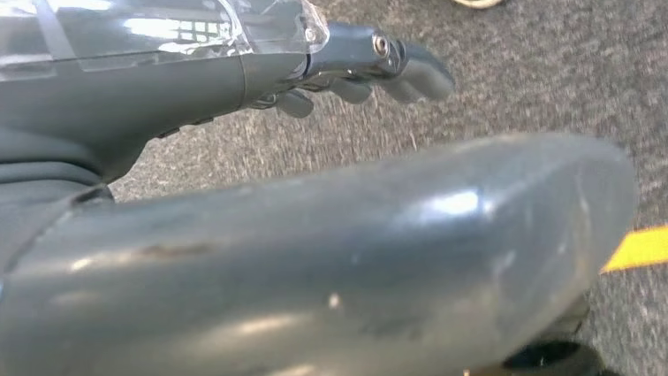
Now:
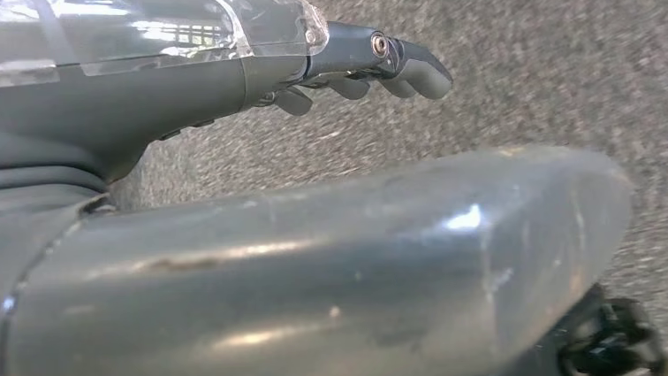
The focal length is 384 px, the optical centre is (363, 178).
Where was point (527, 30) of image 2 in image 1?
[544, 41]
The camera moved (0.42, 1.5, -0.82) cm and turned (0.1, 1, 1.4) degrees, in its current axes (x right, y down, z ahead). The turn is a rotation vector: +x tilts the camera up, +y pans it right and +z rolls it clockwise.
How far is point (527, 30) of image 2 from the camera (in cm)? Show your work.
Same point in image 1: (544, 41)
Lens distortion: small
Corrected for the turn = (544, 41) rotated by (-0.1, -1, -1.4) degrees = (532, 39)
Shift in y = 39 - 30 = 9 px, too small to triangulate
Estimated depth ≈ 51.5 cm
